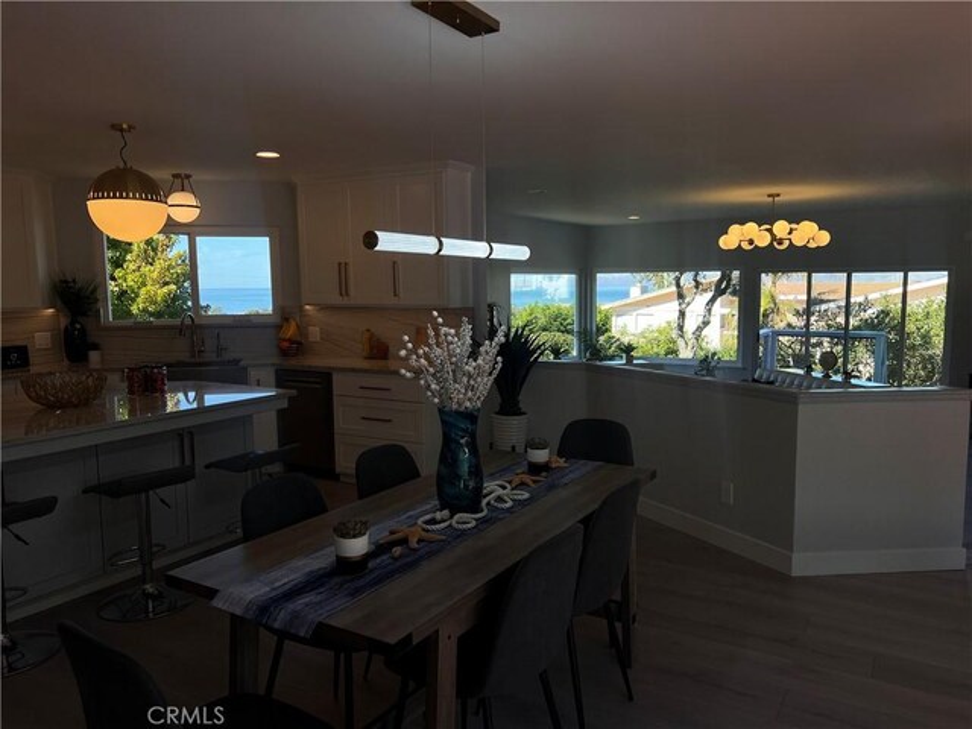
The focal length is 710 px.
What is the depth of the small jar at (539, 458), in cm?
290.8
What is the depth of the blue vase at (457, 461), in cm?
233.4
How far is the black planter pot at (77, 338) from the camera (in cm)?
563.3
